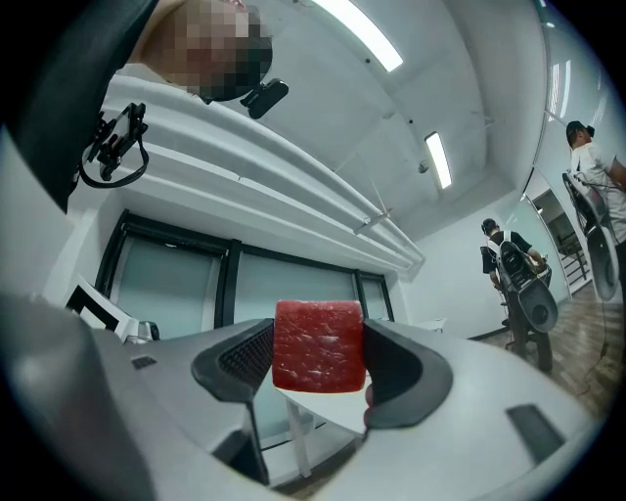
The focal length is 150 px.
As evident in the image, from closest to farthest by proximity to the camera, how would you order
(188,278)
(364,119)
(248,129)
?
(248,129) → (188,278) → (364,119)

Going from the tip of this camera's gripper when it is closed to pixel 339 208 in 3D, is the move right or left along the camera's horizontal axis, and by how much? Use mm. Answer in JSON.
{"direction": "right", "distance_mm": 227}

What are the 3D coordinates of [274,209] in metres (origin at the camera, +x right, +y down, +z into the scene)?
(-0.327, -0.306, 1.158)

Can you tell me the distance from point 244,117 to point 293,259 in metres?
1.212

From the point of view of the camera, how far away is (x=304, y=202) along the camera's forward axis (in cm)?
110.2

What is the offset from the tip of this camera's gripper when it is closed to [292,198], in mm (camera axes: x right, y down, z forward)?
(-151, -416, 943)

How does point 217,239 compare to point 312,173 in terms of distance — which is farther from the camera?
point 217,239

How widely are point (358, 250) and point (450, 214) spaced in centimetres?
274.4

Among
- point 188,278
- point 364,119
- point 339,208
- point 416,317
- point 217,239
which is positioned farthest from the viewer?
point 416,317

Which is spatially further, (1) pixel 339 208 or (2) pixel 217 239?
(1) pixel 339 208

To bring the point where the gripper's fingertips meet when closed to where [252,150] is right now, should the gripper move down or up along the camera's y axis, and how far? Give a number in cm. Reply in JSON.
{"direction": "up", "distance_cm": 64.6}

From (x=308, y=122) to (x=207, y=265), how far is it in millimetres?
1925

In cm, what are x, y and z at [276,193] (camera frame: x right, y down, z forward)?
(-29.9, -42.6, 110.0)

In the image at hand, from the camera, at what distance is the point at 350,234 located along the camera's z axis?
1644 millimetres

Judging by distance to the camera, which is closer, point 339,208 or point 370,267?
point 339,208

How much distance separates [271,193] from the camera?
1067mm

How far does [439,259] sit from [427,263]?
11.02 inches

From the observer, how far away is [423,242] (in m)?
3.058

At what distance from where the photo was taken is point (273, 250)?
1343 mm

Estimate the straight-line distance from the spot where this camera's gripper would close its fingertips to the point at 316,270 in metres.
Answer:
1.609

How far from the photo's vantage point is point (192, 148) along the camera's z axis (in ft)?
1.916

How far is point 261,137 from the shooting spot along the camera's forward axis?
0.651m

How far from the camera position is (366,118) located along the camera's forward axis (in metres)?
1.511

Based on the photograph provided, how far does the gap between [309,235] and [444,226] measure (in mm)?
3335

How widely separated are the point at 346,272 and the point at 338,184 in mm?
1347

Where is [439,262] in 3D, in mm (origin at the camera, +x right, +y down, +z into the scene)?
(2764, 340, 2666)

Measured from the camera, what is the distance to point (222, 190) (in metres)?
0.909
